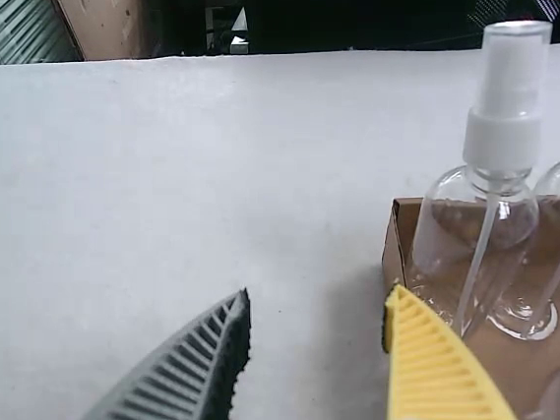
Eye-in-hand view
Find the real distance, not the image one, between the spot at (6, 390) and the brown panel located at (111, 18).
Approximately 110.3 centimeters
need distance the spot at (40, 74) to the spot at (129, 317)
Approximately 29.9 centimeters
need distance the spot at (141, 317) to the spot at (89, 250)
Approximately 6.4 centimeters
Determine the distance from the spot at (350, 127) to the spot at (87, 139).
Approximately 20.8 centimeters
